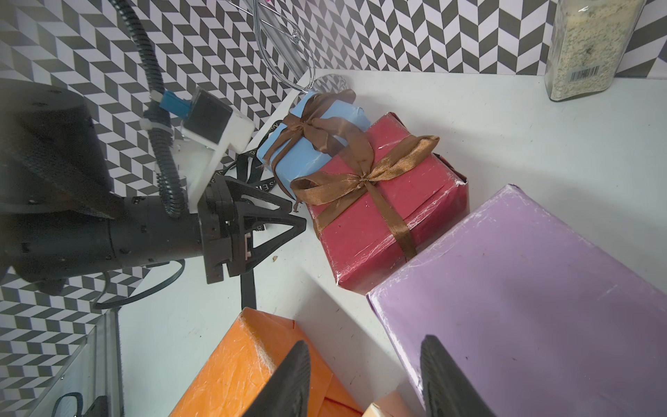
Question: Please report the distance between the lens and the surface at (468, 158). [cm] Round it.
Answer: 29 cm

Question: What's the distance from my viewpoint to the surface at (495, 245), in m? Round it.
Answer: 0.15 m

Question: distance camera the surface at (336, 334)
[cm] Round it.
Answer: 25 cm

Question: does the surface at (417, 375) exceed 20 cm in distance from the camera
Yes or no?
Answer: no

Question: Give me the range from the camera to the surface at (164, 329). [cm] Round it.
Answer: 40 cm

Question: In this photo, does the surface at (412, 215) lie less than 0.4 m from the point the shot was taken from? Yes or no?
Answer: yes

